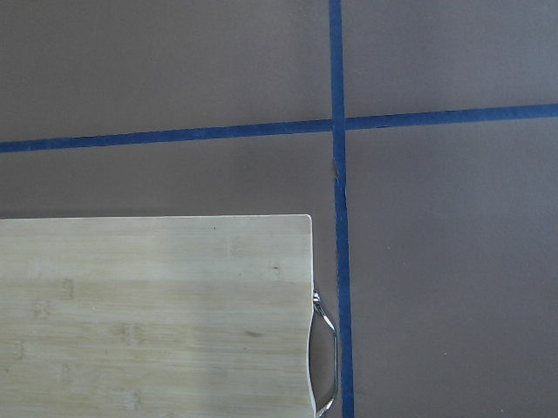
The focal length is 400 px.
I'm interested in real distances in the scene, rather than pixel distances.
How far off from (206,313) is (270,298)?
0.057m

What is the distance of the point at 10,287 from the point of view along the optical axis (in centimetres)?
36.6

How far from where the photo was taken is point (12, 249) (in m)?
0.367

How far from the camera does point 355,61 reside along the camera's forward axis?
13.27 inches

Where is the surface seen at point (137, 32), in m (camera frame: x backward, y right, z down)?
(-0.365, -0.129, -0.159)

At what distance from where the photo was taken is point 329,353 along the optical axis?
0.340 metres

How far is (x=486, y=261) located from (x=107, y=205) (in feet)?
1.082

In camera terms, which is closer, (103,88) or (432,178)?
(432,178)

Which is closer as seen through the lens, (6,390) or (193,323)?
(193,323)

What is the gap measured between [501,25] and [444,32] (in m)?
0.044

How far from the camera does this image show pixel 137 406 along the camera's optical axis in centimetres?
34.6

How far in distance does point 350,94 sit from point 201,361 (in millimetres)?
259

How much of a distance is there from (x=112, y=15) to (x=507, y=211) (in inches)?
15.09

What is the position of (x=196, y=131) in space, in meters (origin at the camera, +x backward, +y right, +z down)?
(-0.358, -0.074, -0.067)

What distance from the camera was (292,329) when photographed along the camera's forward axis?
0.334 meters

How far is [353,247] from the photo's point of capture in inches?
13.34

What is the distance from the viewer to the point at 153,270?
0.349m

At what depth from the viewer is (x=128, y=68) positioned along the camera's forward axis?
1.201 feet

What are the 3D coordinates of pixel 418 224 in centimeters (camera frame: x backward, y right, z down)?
(-33.1, 11.4, 1.4)

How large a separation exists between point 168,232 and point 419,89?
24.3 centimetres

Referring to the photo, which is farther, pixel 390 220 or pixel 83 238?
pixel 83 238
